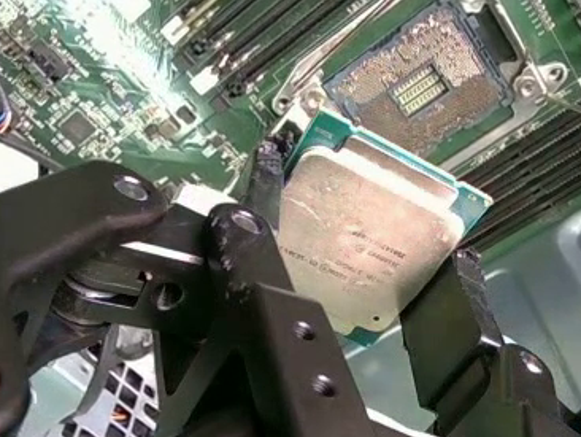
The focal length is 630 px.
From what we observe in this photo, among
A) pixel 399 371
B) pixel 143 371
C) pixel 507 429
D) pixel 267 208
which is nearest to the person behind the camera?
pixel 507 429

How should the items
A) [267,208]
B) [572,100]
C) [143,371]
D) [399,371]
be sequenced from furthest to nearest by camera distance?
[143,371], [399,371], [572,100], [267,208]

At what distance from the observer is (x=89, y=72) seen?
257 millimetres

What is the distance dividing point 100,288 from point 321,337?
44 mm

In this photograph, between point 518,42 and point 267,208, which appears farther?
point 518,42

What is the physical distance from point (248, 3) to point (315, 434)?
200 millimetres

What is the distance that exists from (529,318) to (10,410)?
0.760 feet

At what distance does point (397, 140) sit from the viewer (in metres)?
0.265

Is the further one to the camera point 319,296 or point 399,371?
point 399,371

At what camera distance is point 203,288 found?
0.372 ft

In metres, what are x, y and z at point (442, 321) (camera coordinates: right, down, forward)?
(0.034, 0.023, 0.138)

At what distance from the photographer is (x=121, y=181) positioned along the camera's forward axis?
109 millimetres

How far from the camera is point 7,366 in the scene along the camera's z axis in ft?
0.221

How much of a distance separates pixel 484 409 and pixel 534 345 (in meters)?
0.151

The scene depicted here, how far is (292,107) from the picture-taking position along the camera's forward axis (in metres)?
0.250

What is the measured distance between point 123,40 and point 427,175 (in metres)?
0.157

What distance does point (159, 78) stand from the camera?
258 mm

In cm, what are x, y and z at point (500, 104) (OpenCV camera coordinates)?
(8.5, -4.6, 25.6)

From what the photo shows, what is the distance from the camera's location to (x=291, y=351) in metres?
0.081

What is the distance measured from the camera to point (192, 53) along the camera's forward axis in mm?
239

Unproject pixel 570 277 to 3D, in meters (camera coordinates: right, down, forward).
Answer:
(0.118, 0.025, 0.258)

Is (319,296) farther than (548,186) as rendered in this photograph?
No

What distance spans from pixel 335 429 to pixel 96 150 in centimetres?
22.6
